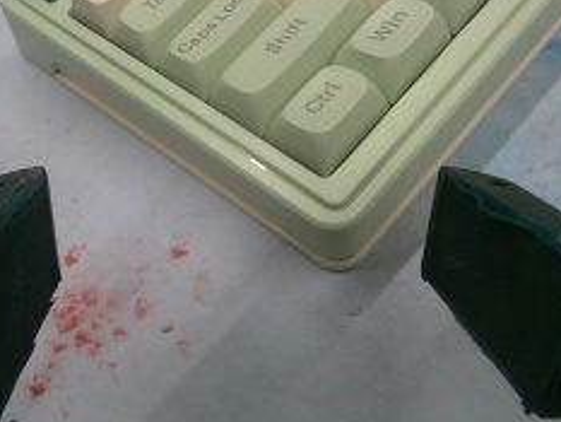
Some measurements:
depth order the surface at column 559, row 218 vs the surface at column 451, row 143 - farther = surface at column 451, row 143
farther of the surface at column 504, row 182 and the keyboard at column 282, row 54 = keyboard at column 282, row 54
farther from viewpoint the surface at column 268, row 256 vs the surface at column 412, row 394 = surface at column 268, row 256
